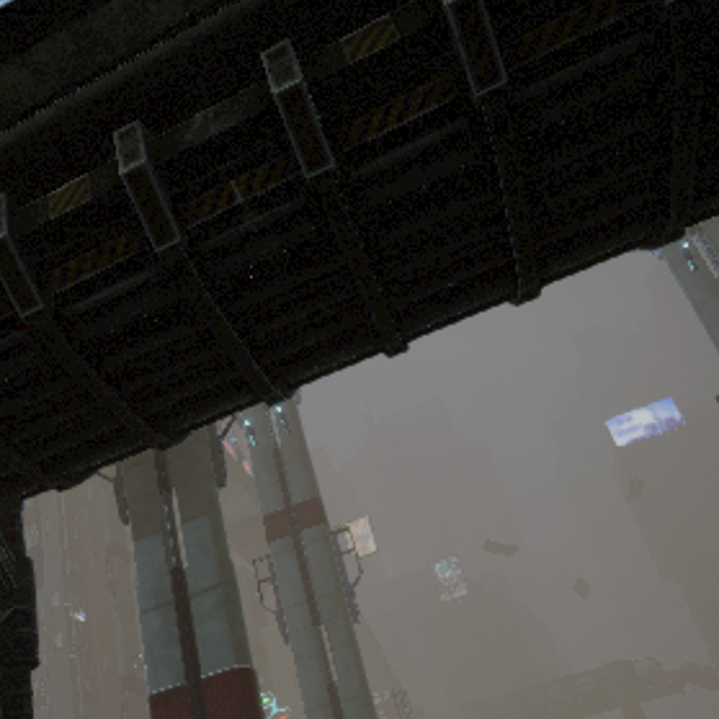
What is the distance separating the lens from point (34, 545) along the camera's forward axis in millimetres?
55259

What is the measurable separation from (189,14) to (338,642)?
2155 centimetres

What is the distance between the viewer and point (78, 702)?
4802cm

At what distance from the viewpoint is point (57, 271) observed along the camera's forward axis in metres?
6.99

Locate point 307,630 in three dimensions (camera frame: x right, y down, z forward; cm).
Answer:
(-174, 894, 2587)

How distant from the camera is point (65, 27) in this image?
7.30 metres

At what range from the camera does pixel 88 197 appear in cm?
697

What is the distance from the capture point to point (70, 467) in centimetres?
862

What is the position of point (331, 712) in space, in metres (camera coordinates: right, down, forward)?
(-0.90, 10.99, 24.06)

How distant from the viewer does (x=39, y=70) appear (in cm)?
752

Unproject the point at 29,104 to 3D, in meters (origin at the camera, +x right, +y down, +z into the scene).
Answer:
(-3.03, -2.23, 7.70)

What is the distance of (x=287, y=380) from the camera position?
8484mm

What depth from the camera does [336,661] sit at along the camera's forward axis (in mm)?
25024
